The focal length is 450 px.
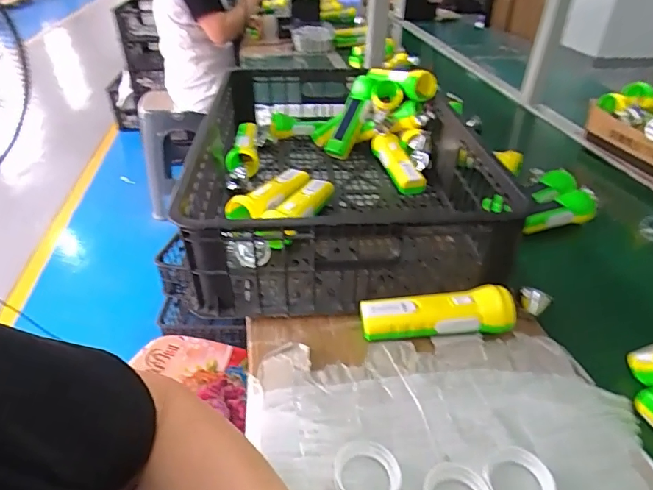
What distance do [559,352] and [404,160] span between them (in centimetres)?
37.7

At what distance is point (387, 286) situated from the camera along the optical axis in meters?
0.568

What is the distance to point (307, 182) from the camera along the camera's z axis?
2.255 feet

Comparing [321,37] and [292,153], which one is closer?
[292,153]

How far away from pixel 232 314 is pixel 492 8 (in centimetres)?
183.4

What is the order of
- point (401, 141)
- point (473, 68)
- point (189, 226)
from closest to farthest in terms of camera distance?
1. point (189, 226)
2. point (401, 141)
3. point (473, 68)

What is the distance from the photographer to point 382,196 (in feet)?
2.395

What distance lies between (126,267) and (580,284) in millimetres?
1963

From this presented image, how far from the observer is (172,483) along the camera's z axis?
272 mm

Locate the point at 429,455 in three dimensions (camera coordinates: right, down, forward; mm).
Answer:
(87, 178, 379)

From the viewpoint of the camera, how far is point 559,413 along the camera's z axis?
411 mm

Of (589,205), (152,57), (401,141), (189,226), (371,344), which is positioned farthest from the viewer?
(152,57)

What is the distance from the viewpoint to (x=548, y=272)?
0.825 m

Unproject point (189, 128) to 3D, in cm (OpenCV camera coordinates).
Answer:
(-46.3, -39.3, 151.3)

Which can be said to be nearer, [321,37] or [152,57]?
[321,37]

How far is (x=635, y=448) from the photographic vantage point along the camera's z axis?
1.248 feet

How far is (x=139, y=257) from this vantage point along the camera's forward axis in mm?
2119

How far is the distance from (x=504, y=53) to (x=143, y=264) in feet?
5.732

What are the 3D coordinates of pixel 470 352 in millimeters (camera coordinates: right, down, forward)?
(151, 113, 468)

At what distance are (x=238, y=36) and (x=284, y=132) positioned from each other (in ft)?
1.857

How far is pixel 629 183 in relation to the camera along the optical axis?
728 millimetres

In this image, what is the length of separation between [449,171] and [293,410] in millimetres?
448

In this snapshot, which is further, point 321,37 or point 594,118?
point 321,37
